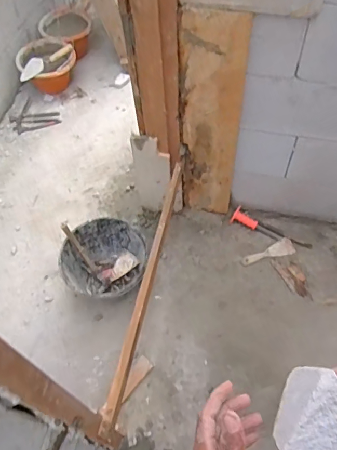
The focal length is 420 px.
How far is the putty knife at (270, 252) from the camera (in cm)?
152.8
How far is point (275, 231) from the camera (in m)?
1.536
